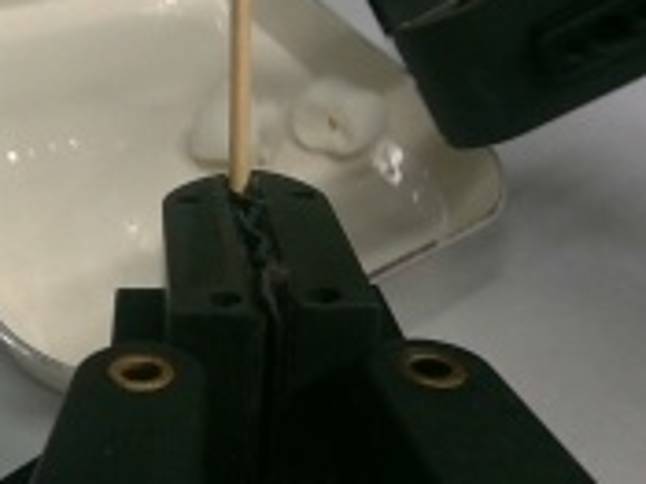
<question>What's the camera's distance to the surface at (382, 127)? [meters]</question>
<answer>About 0.24 meters from the camera.</answer>
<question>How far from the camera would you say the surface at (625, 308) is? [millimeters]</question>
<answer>Somewhere near 238 millimeters.</answer>
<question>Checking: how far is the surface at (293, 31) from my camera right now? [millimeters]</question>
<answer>The depth is 265 millimeters.</answer>
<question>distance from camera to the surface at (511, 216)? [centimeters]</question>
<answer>25 centimeters, roughly.</answer>
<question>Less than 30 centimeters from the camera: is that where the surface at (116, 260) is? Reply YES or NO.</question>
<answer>YES.</answer>
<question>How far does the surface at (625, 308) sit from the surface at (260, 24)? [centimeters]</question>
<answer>It's about 14 centimeters.</answer>
